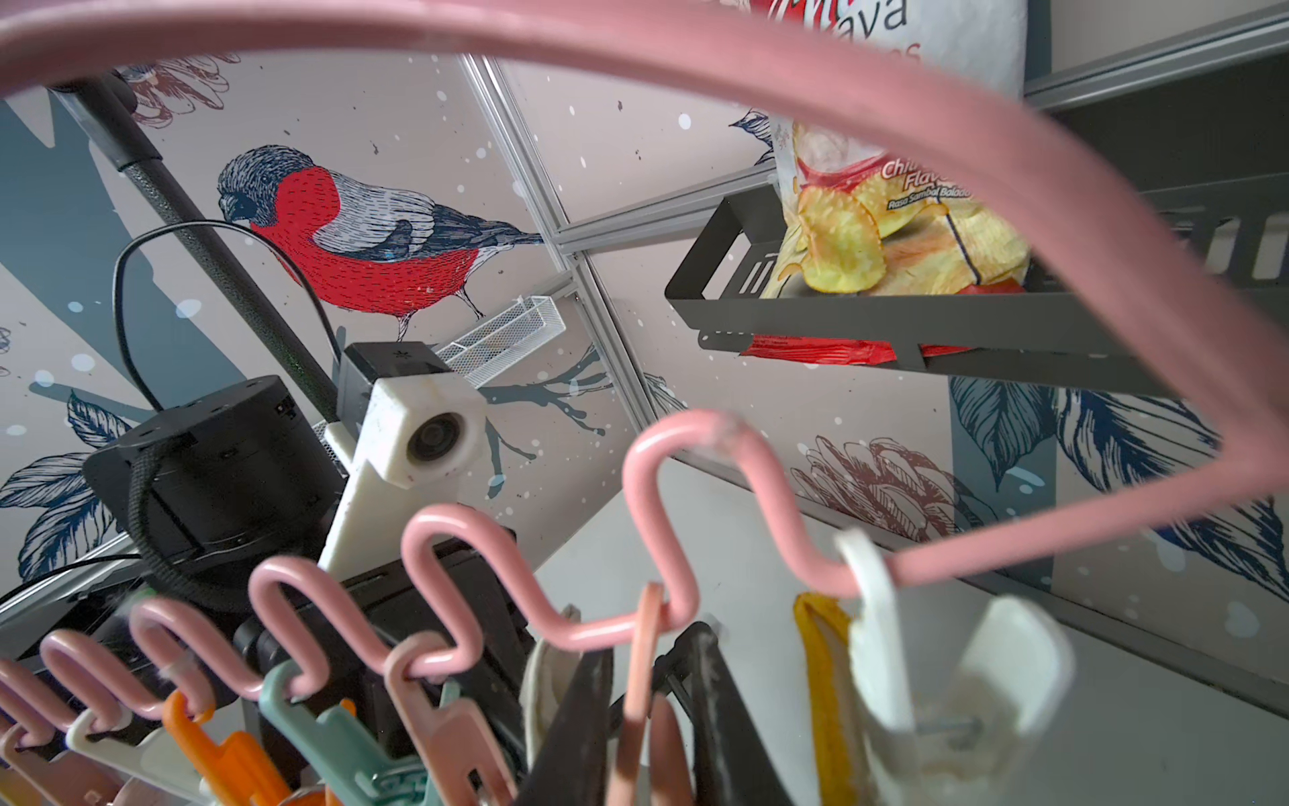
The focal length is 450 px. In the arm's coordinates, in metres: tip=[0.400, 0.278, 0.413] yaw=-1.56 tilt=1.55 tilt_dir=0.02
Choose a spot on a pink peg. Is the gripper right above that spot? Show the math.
Pink peg: at (637, 690)
Spot straight below the gripper: (649, 656)
Error right in the picture ≈ 0.002 m
Error up in the picture ≈ -0.014 m
Picture right, in the arm's axes = (cos(yaw), sin(yaw)) = (cos(-1.56), sin(-1.56)) = (0.011, -1.000)
Picture up, in the arm's axes = (-sin(yaw), cos(yaw)) = (1.000, 0.011)
Move = error right × picture right + error up × picture up = 0.002 × (0.011, -1.000) + (-0.014) × (1.000, 0.011) = (-0.014, -0.002) m
Goal = tip + move = (0.400, 0.278) + (-0.014, -0.002) = (0.386, 0.276) m
Length of the move = √((-0.014)² + (-0.002)²) = 0.014 m
Lined up (within 0.02 m)? 0.014 < 0.02, so yes
